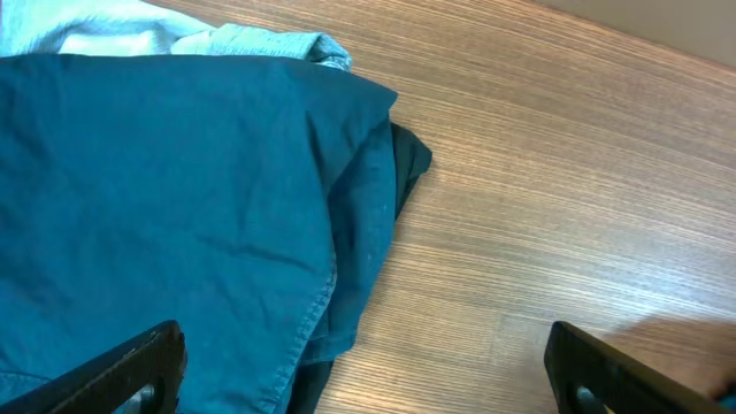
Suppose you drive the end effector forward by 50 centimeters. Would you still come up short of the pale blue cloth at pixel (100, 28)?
No.
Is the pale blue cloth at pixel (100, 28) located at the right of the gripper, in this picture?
No.
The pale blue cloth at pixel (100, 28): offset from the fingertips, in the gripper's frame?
17.7 centimeters to the left; 7.1 centimeters up; 20.0 centimeters forward.
